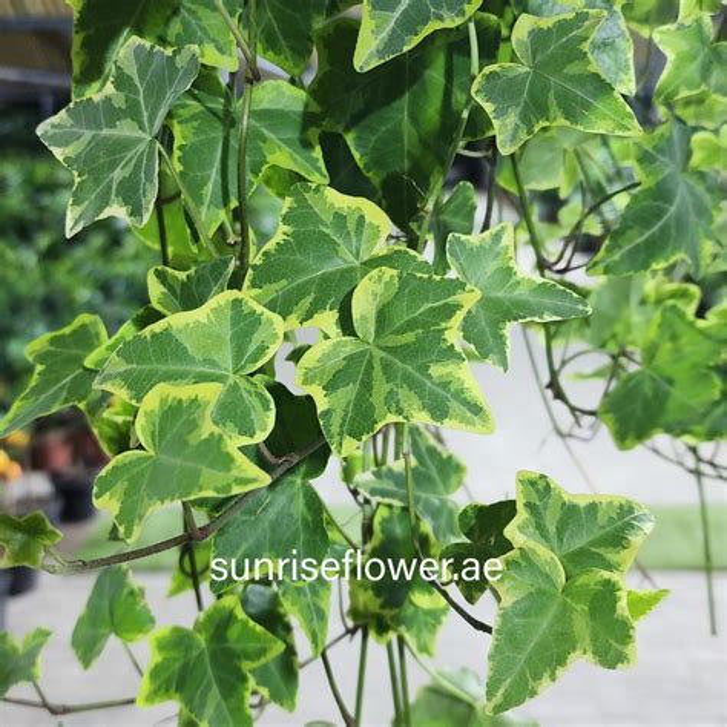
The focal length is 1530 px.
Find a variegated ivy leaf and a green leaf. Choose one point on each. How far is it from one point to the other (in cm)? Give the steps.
Variegated ivy leaf: pixel (562, 589), depth ≈ 46.4 cm
Green leaf: pixel (398, 109), depth ≈ 51.1 cm
Offset in the image plane ≈ 16.1 cm
Depth offset = 51.1 - 46.4 = 4.7 cm
Straight-line distance = sqrt(offset in the image plane^2 + depth offset^2) = sqrt(16.1^2 + 4.7^2) = 16.8 cm
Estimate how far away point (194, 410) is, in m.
0.438
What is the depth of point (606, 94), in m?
0.473
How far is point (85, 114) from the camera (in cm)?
47.4
